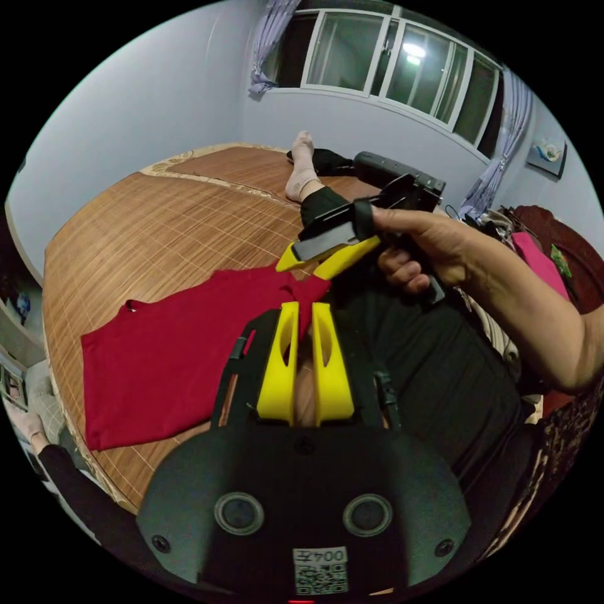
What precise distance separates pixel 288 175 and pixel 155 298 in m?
0.762

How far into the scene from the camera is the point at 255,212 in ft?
1.559

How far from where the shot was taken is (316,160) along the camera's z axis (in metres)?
0.721

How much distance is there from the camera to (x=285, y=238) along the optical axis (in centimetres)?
43.0

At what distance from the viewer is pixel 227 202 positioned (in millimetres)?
492

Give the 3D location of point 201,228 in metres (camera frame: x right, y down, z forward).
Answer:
(-0.282, -0.215, 0.408)

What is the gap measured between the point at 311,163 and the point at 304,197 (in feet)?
0.482

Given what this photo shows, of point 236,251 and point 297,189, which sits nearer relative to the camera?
point 236,251

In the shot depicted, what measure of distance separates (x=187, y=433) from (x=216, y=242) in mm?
397

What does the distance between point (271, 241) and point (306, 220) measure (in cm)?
11.4

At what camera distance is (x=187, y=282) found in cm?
31.6

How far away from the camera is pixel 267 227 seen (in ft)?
1.457

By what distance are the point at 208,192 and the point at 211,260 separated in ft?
1.258

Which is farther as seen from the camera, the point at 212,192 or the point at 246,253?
the point at 212,192

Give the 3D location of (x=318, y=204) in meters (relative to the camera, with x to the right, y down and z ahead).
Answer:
(0.037, -0.270, 0.421)

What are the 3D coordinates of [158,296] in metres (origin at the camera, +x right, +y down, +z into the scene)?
(-0.292, -0.021, 0.285)

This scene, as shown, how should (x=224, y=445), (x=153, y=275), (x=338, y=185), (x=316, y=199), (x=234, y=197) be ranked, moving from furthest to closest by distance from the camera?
(x=338, y=185), (x=234, y=197), (x=316, y=199), (x=153, y=275), (x=224, y=445)

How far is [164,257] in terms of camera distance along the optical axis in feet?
1.113

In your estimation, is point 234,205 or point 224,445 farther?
point 234,205

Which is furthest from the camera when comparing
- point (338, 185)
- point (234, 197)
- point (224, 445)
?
point (338, 185)

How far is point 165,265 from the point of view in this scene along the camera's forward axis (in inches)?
12.89

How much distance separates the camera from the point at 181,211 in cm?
44.1

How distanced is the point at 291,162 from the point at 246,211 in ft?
2.223
